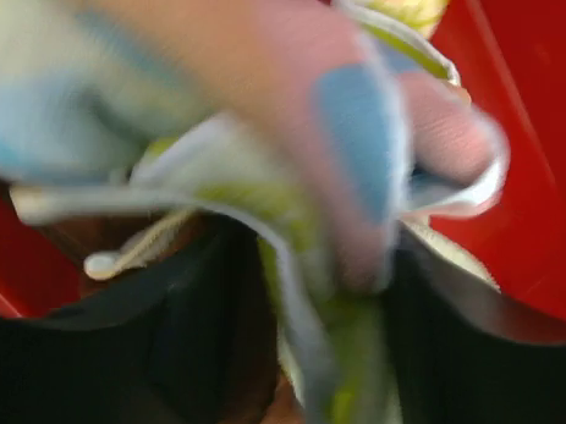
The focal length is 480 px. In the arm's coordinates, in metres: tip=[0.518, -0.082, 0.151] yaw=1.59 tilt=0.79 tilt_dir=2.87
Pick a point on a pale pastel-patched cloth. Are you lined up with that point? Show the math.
Pale pastel-patched cloth: at (77, 48)
Spot straight below the gripper: (308, 228)
Error right in the picture ≈ -0.063 m
Error up in the picture ≈ 0.051 m
Picture right, in the arm's axes = (cos(yaw), sin(yaw)) = (cos(1.59), sin(1.59)) = (-0.019, 1.000)
Picture up, in the arm's axes = (-sin(yaw), cos(yaw)) = (-1.000, -0.019)
Move = error right * picture right + error up * picture up = -0.063 * (-0.019, 1.000) + 0.051 * (-1.000, -0.019) = (-0.050, -0.064) m
Goal = tip + move = (0.518, -0.082) + (-0.050, -0.064) = (0.468, -0.146) m
Length of the move = sqrt((-0.050)^2 + (-0.064)^2) = 0.081 m
Lined up (within 0.02 m)? 0.081 >= 0.02, so no
